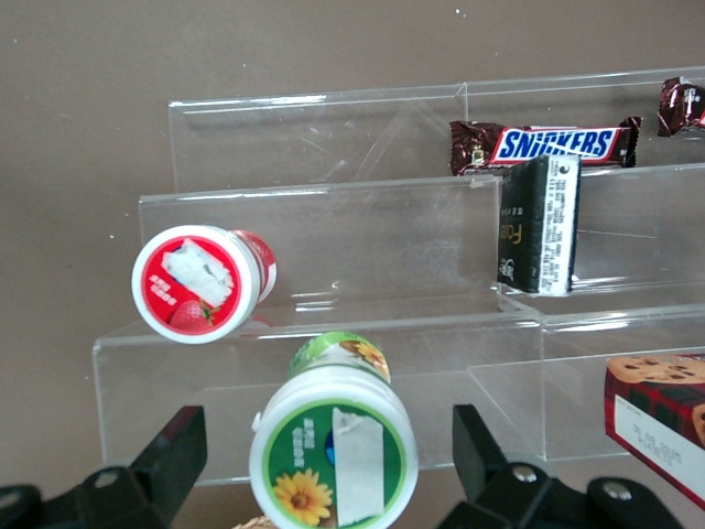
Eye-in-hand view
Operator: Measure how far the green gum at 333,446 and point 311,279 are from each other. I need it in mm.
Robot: About 221 mm.
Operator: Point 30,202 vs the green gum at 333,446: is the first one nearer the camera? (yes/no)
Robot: No.
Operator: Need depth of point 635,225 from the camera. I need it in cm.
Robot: About 34.1 cm.
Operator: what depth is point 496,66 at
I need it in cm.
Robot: About 35.6 cm.
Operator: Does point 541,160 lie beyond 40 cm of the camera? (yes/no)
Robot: No.
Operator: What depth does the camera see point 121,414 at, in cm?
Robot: About 21.7 cm.
